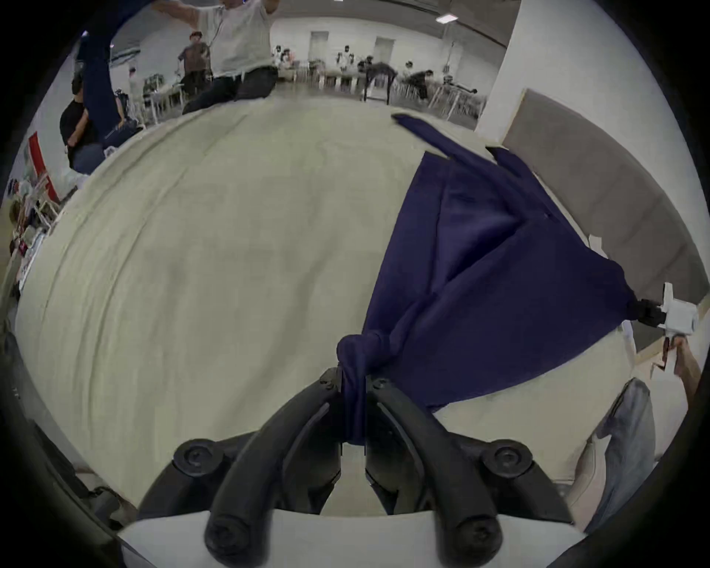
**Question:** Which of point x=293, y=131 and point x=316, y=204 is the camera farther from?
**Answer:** point x=293, y=131

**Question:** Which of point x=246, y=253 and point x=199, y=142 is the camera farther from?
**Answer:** point x=199, y=142

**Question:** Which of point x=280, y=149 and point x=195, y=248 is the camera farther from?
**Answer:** point x=280, y=149

